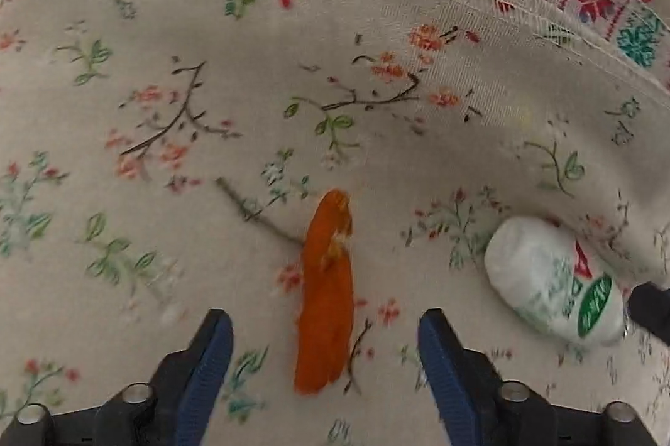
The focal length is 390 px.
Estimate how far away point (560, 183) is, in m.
0.134
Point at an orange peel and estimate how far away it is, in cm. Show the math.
Pixel: (325, 298)
Endpoints: (321, 389), (334, 189)
Span in pixels = sqrt((334 - 321)^2 + (389 - 189)^2) = 200 px
True span ≈ 8.3 cm
Distance = focal length * true span / span in pixels = 390 * 8.3 / 200 = 16.2 cm
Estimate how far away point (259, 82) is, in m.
0.148
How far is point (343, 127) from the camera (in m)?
0.161
